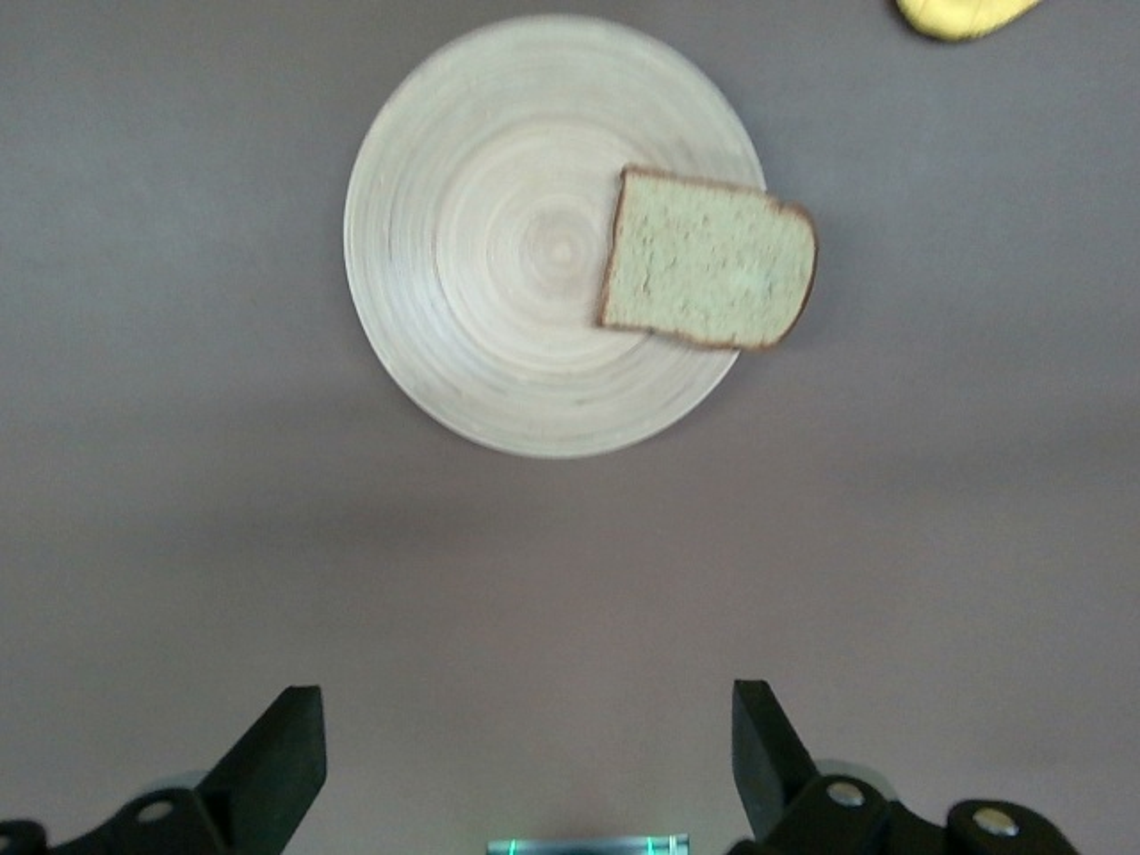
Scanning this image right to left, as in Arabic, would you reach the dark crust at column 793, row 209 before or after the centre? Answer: Before
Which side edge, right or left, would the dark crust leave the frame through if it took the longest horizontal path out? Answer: Left
